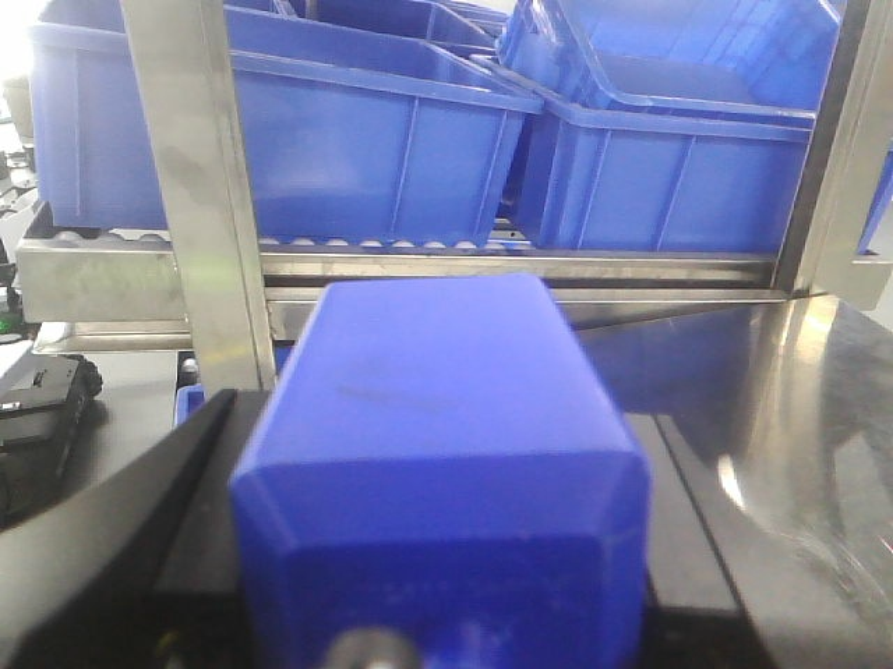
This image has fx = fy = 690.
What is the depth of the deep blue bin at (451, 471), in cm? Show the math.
Actual span: about 4.1 cm
Edge pixels: (236, 471), (648, 471)
Span in the image = 648 - 236 = 412 px
Depth = focal length * actual span / span in the image = 690 * 4.1 / 412 = 6.9 cm
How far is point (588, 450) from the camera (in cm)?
6.9
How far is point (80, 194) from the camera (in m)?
0.585
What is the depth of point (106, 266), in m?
0.566
